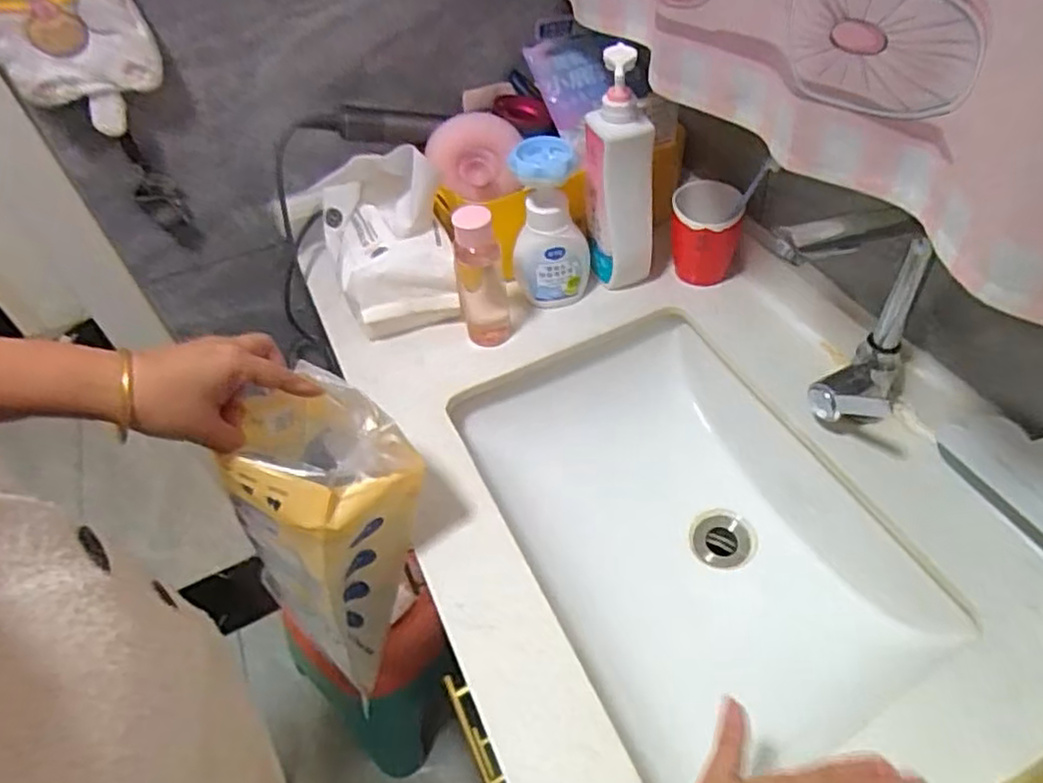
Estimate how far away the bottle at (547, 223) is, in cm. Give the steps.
Endpoints: (546, 135), (553, 307)
Physical size: about 18.9 cm
Size in the image = sqrt((553 - 546)^2 + (307 - 135)^2) = 172 px
Focal length: about 680 px
Distance = focal length * physical size / size in the image = 680 * 18.9 / 172 = 74.7 cm
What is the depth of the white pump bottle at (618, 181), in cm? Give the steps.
Endpoints: (618, 42), (618, 290)
Physical size: about 26.7 cm
Size in the image = 290 - 42 = 248 px
Distance = focal length * physical size / size in the image = 680 * 26.7 / 248 = 73.2 cm
